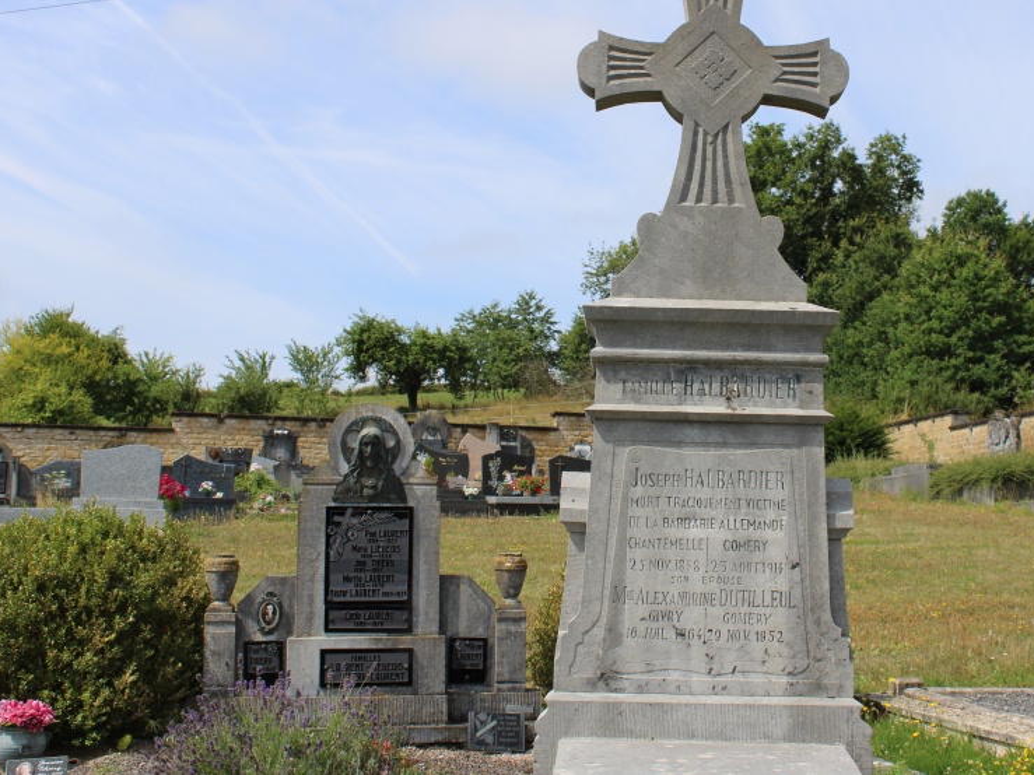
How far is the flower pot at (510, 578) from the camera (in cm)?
776.6
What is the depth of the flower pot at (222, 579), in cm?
750.4
